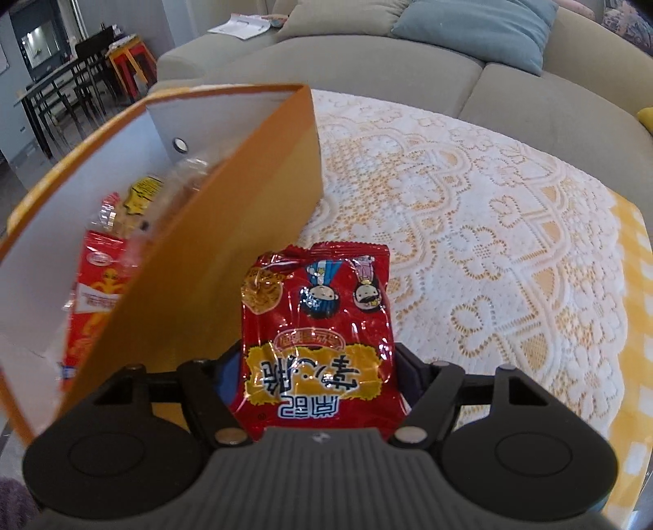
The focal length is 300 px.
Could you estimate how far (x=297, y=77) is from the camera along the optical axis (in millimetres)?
548

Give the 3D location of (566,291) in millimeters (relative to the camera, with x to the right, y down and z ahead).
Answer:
(216, 14, 206)

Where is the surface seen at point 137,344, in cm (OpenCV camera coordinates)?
(-8.1, 3.1, 11.5)

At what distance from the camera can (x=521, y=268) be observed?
8.88 inches

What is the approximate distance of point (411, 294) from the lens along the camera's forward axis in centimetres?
22.4

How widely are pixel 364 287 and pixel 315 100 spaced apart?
1.410 ft

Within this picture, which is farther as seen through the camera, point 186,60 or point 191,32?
point 191,32

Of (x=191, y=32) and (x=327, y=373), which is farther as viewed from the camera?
(x=191, y=32)

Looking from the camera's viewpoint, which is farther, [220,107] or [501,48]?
[501,48]

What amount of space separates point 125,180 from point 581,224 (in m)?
0.517

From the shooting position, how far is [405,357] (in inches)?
4.52

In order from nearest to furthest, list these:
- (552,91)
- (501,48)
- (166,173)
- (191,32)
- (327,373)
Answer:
1. (327,373)
2. (166,173)
3. (552,91)
4. (501,48)
5. (191,32)

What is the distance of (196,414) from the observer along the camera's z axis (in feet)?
0.205

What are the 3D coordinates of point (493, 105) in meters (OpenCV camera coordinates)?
(0.309, -0.306, 0.426)

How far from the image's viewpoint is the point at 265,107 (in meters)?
0.236

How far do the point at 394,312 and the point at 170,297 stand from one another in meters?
0.152

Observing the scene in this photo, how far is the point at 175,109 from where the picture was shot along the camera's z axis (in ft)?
0.876

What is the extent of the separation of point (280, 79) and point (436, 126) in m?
0.376

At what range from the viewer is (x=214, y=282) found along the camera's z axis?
16.4 centimetres

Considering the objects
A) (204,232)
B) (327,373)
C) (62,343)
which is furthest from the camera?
(62,343)

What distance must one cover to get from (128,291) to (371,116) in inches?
15.68

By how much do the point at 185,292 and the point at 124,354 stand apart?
45mm

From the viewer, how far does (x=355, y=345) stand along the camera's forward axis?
0.384 feet
